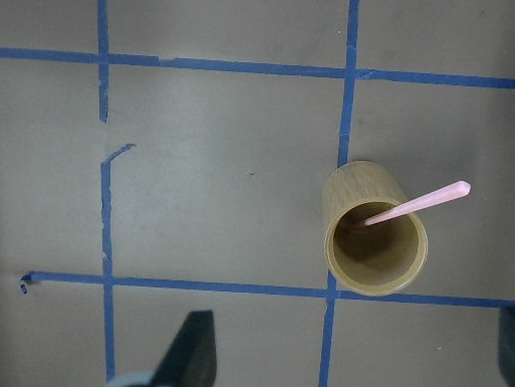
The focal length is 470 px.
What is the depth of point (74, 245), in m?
0.503
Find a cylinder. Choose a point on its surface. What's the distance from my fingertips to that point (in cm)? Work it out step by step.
Where the fingertips would meet: pixel (353, 318), depth ≈ 16.0 cm
Cylinder: pixel (375, 259), depth ≈ 42.9 cm
Ahead = object depth − fingertip depth = 42.9 − 16.0 = 26.9 cm
Right of the fingertips ≈ 4.0 cm
Down from the fingertips ≈ 4.3 cm
Distance = √(ahead² + right² + down²) = √(26.9² + 4.0² + 4.3²) = 27.5 cm
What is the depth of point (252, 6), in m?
0.453
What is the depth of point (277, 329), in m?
0.522
